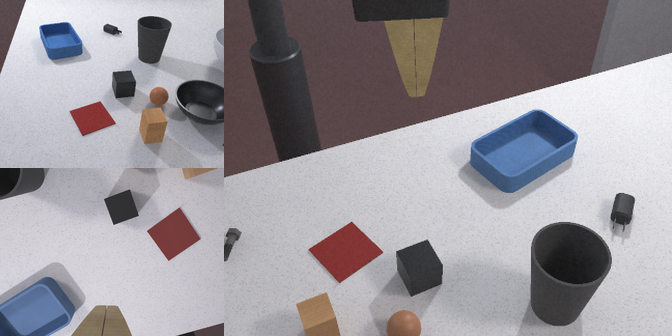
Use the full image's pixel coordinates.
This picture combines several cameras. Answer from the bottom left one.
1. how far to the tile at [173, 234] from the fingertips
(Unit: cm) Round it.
Around 24 cm to the tile at [173, 234].
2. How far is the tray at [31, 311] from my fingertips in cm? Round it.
roughly 30 cm
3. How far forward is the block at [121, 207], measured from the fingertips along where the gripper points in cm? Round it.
Approximately 18 cm.
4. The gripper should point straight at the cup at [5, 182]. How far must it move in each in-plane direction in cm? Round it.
Just 17 cm to the left and 9 cm up.
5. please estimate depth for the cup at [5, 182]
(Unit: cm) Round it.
Approximately 31 cm.
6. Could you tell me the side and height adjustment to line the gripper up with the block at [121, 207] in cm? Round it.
You'd go 1 cm to the right and 5 cm up.
